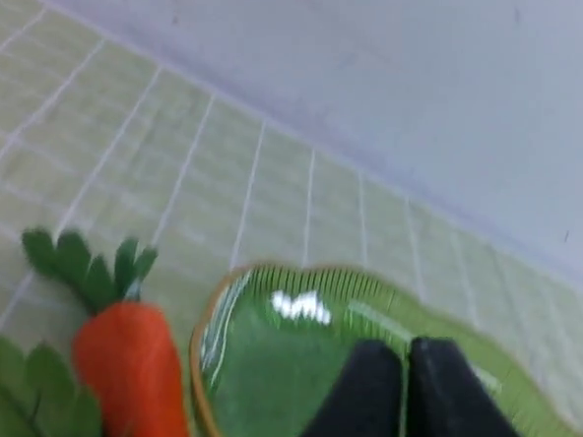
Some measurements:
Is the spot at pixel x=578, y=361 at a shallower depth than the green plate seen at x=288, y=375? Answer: no
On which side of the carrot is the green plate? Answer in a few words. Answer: To the right of it.
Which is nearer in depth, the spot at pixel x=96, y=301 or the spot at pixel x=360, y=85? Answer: the spot at pixel x=96, y=301
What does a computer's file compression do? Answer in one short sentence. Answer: It makes files take up less storage space.
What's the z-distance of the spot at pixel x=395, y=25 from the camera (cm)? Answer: 76.0 centimeters
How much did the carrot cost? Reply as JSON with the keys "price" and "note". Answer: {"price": null, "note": "The photo can't show what the carrot cost."}
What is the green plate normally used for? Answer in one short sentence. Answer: It is normally used for holding or serving food.
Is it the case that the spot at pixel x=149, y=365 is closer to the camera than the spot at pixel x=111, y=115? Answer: yes
